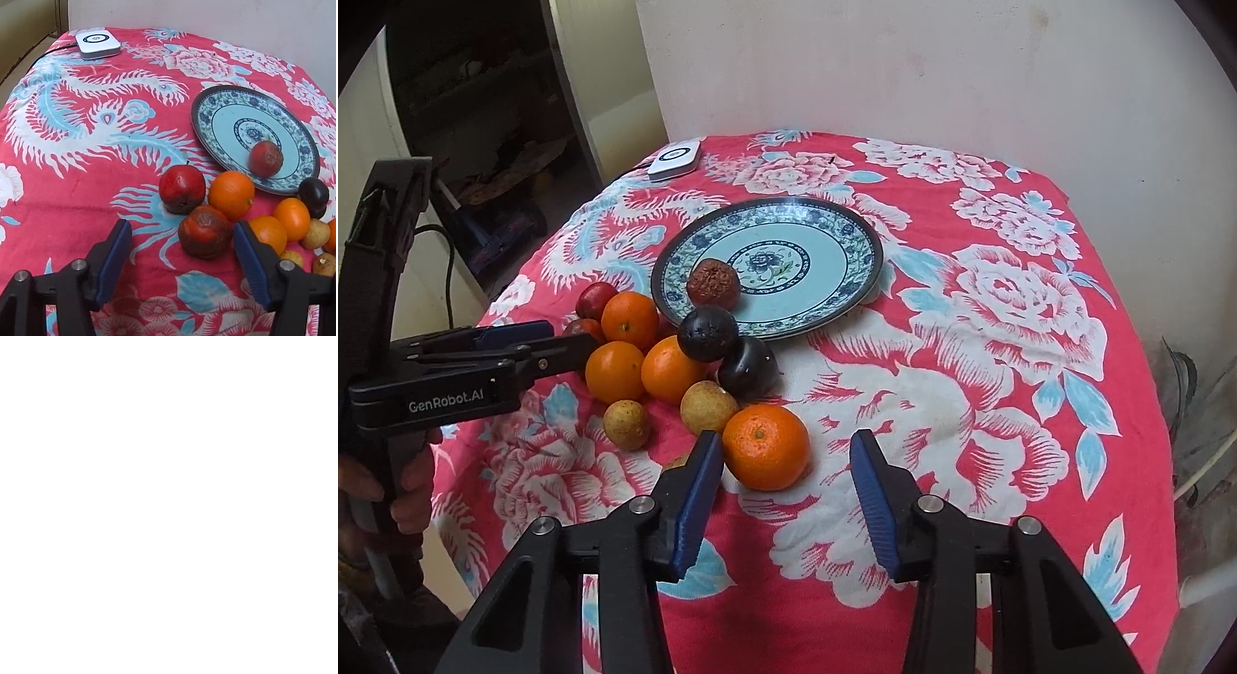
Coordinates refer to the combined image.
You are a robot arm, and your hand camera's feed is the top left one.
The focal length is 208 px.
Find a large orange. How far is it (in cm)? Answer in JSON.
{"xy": [232, 190], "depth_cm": 12.9}
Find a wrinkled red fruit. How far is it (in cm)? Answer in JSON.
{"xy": [266, 158], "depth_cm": 15.5}
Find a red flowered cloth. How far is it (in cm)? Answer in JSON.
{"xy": [71, 159], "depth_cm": 15.0}
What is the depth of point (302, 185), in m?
0.14
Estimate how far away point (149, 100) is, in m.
0.21
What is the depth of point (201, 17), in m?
0.33
